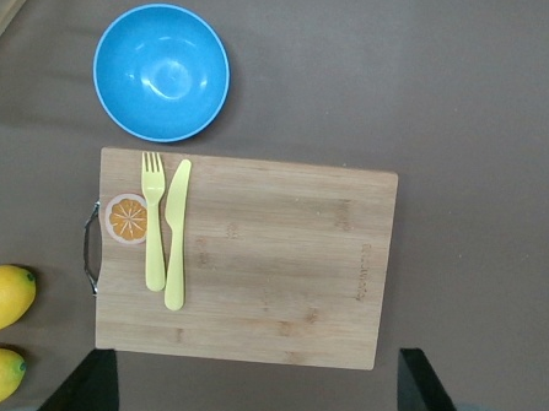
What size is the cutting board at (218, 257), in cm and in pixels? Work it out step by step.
Real size ≈ 32.5 cm
Edge pixels: (101, 248), (386, 271)
Apparent size = sqrt((386 - 101)^2 + (271 - 248)^2) = 286 px
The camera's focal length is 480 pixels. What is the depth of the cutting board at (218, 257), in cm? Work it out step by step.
Depth = focal length * real size / apparent size = 480 * 32.5 / 286 = 54.5 cm
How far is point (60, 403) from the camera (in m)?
0.116
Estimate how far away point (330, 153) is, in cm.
53.9
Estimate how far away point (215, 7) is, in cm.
51.4
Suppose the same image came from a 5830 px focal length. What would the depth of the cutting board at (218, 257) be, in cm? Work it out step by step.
Depth = focal length * real size / apparent size = 5830 * 32.5 / 286 = 662.5 cm
